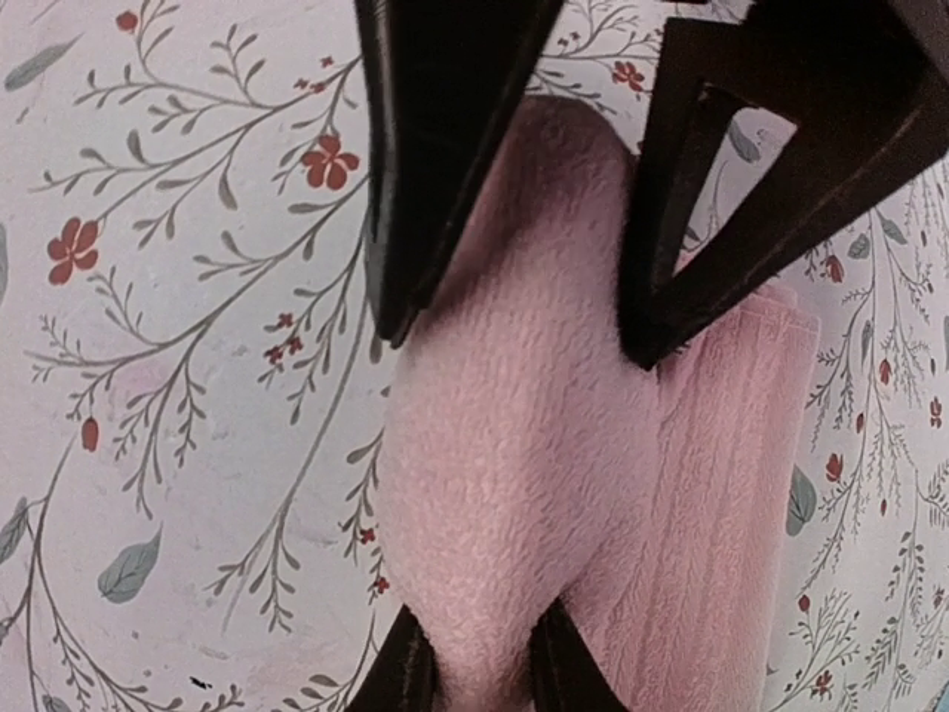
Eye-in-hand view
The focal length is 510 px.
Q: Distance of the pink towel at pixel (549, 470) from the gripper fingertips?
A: Approximately 39 mm.
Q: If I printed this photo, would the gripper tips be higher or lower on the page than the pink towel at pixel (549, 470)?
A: Lower.
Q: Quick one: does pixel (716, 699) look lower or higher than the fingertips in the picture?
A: Lower.
